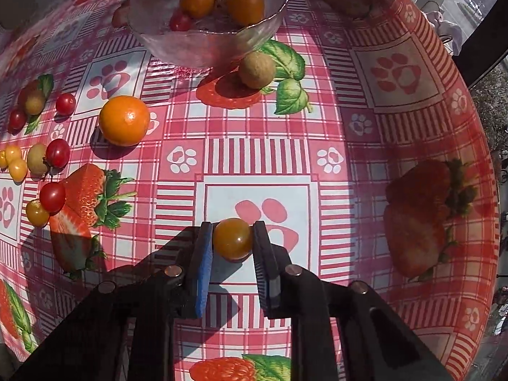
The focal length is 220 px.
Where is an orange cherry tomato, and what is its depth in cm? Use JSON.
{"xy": [232, 238], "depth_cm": 11.1}
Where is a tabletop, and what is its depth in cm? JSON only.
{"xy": [399, 143], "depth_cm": 13.2}
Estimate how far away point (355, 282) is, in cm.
6.7
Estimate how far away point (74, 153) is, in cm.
14.8
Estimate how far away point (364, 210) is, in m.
0.128
